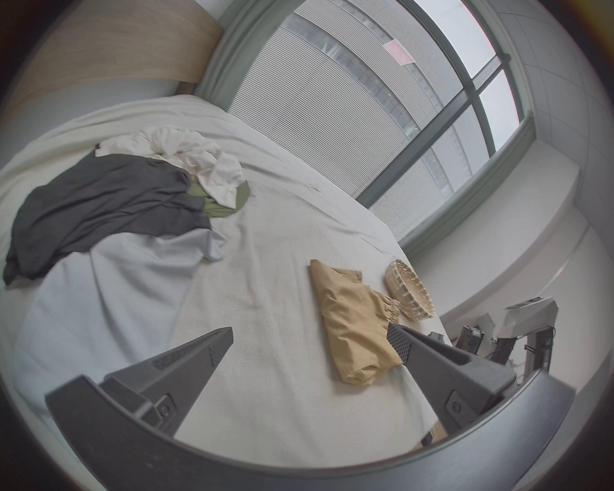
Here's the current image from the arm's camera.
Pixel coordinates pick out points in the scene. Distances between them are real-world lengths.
| pixel column 369, row 351 distance from pixel column 200, row 214 | 36.1 cm |
| nearer of pixel column 261, row 334 and pixel column 342, row 315 | pixel column 261, row 334 |
| shallower of pixel column 338, row 119 and pixel column 184, row 258 | pixel column 184, row 258 |
| pixel column 202, row 156 z-depth | 28.2 cm |
| pixel column 200, row 214 depth (from camera) | 22.8 cm |
| Euclidean pixel column 202, row 156–pixel column 338, row 119 | 115.2 cm |
| pixel column 369, row 351 depth (from camera) | 24.7 cm |
